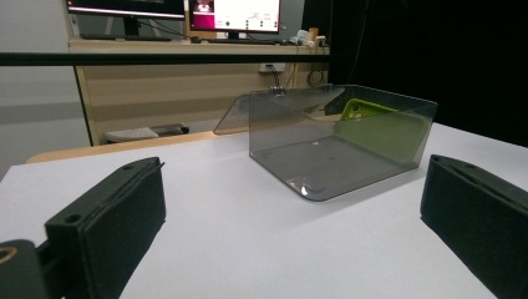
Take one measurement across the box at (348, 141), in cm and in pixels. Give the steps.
Physical size ≈ 25.4 cm
Opposite edges: (249, 146), (426, 138)
Apparent size = √((426 − 249)² + (146 − 138)²) = 177 px
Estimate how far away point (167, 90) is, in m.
1.393
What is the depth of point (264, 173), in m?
0.372
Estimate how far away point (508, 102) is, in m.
0.892
